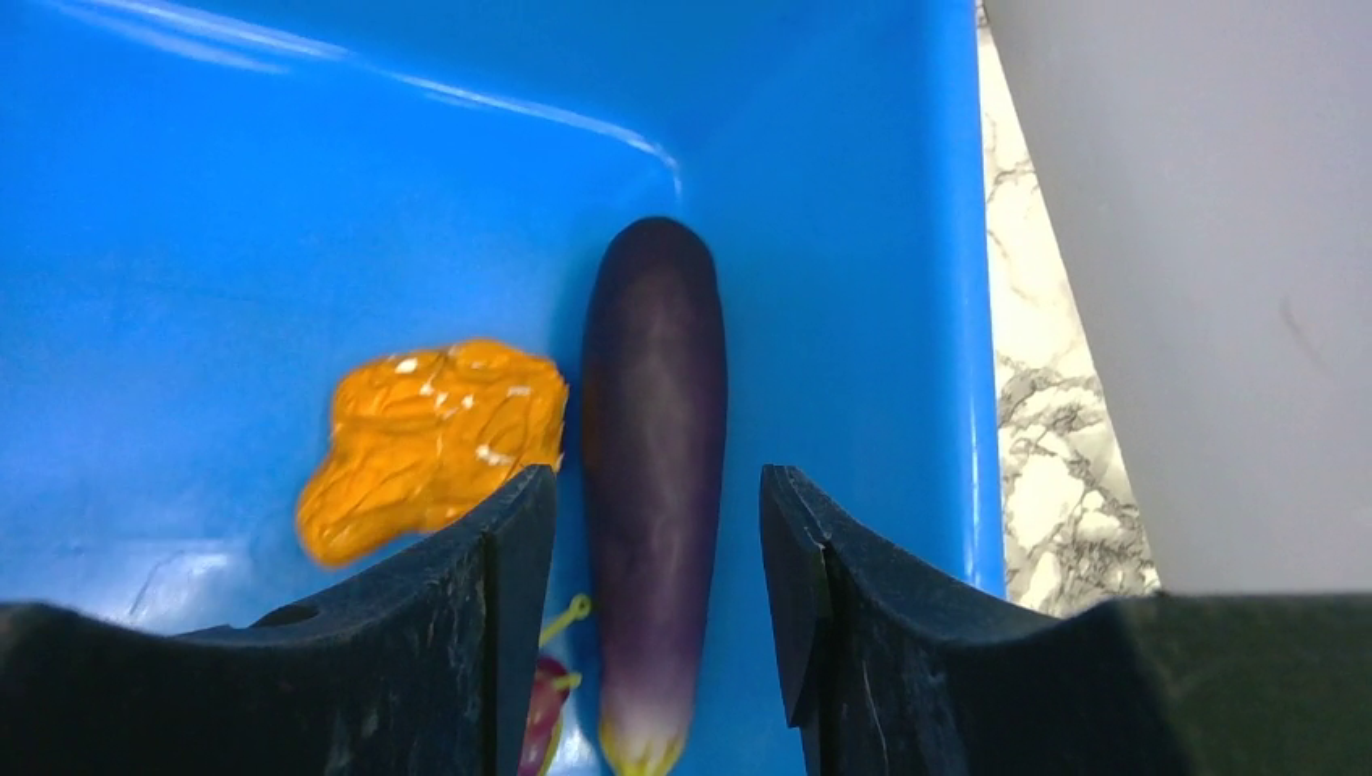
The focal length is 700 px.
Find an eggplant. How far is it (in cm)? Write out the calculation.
Pixel: (654, 372)
Endpoints: (585, 494), (718, 498)
Size in the image = sqrt((718 - 585)^2 + (498 - 494)^2) = 133 px
True size: about 4.3 cm
Depth = focal length * true size / size in the image = 700 * 4.3 / 133 = 22.6 cm
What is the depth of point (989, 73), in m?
0.388
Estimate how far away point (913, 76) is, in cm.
19.0
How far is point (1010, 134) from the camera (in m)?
0.387
